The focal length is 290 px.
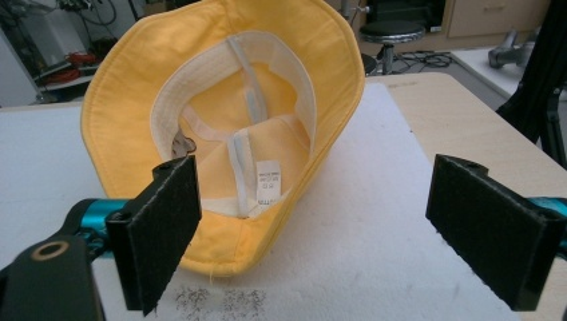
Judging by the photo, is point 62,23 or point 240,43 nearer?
point 240,43

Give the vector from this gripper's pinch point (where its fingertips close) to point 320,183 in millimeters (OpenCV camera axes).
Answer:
(21, 10, 118)

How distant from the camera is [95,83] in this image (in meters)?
0.194

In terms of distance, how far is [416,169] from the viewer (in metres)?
0.230

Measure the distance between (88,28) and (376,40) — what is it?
2.854m

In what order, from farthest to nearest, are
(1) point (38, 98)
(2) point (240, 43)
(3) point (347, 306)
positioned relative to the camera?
(1) point (38, 98), (2) point (240, 43), (3) point (347, 306)

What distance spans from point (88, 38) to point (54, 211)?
130.63 inches

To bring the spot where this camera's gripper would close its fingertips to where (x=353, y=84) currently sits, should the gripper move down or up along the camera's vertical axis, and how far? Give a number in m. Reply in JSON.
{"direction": "up", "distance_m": 0.052}

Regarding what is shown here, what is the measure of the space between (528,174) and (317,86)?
0.639 ft

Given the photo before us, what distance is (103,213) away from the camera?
0.235ft

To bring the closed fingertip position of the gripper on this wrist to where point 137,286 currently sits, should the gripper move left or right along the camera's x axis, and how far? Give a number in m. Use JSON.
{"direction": "left", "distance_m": 0.042}

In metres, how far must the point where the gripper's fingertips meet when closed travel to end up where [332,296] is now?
0.078

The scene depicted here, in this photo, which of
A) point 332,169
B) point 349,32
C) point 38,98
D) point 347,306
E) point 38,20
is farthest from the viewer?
point 38,20

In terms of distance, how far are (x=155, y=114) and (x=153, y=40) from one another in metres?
0.060

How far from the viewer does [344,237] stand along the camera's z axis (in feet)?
0.605

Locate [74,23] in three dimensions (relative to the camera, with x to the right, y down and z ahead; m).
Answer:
(-1.912, -1.267, 2.640)

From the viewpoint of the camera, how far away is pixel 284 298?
155mm

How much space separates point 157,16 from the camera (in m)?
0.239

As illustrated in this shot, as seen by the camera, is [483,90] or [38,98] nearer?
[483,90]

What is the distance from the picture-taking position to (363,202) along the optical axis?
0.207 m

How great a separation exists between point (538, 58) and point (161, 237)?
118.6cm

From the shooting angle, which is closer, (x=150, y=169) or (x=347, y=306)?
(x=347, y=306)

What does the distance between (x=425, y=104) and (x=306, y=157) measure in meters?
0.215

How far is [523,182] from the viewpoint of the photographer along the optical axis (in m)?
0.231

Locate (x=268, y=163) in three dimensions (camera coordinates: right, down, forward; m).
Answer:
(-0.011, 0.002, 0.217)

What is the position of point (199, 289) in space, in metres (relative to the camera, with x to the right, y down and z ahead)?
(-0.047, 0.073, 0.165)

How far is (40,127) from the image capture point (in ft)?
1.295
